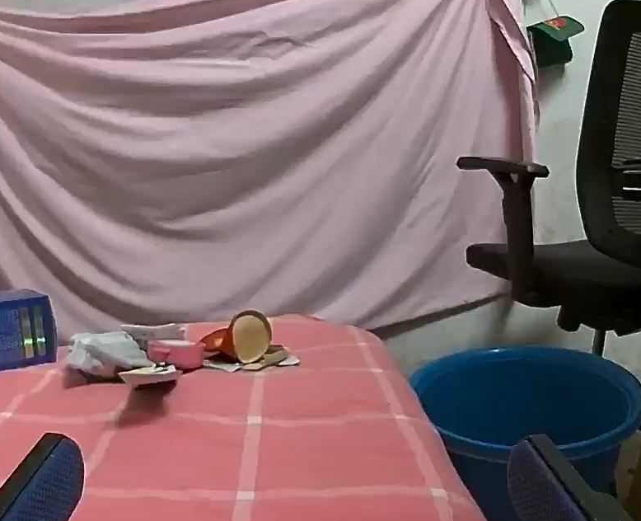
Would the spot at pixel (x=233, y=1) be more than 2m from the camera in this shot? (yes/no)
No.
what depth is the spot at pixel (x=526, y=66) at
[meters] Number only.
1.24
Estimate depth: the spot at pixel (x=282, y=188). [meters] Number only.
1.32
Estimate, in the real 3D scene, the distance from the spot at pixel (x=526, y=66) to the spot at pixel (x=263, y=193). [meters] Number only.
0.81
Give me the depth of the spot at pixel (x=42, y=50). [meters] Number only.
1.17
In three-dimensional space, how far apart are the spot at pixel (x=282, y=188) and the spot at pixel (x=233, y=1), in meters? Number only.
0.53
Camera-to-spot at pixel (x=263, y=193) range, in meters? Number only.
1.32
